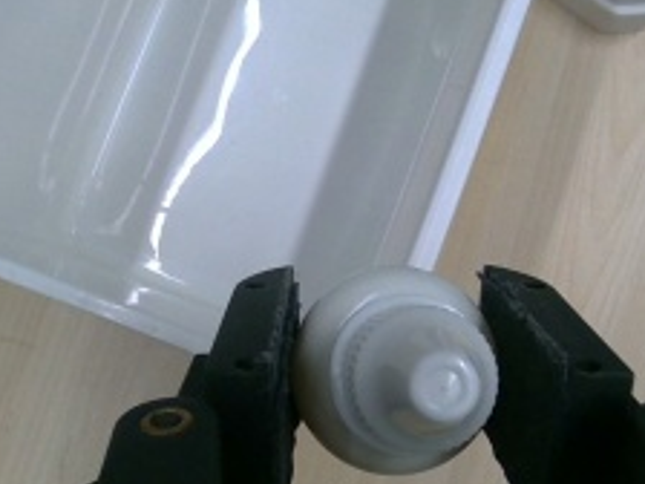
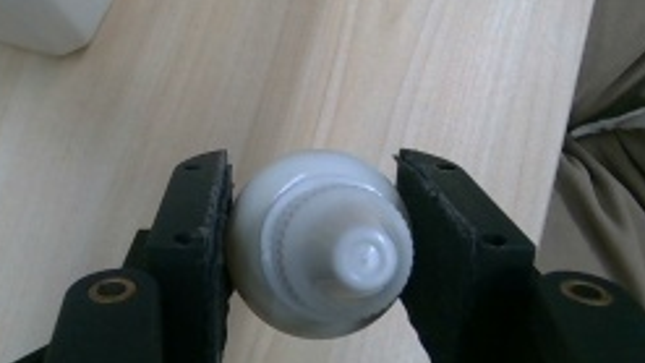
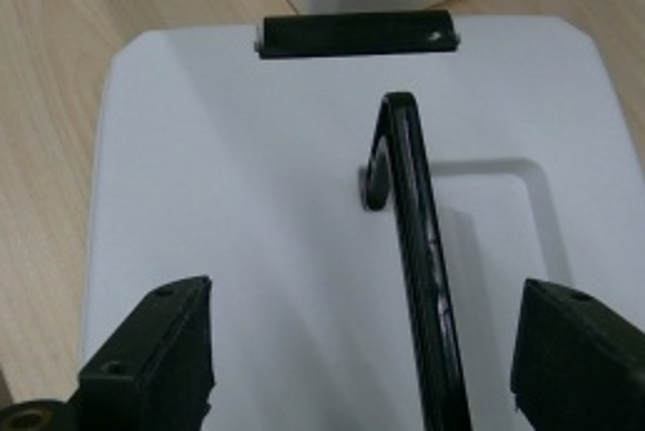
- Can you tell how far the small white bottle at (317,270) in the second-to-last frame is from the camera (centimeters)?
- approximately 8.1 centimeters
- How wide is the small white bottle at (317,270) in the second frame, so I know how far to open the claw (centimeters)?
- approximately 2.8 centimeters
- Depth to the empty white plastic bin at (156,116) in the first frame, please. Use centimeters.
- approximately 31.5 centimeters
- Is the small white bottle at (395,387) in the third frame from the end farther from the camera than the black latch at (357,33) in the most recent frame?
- no
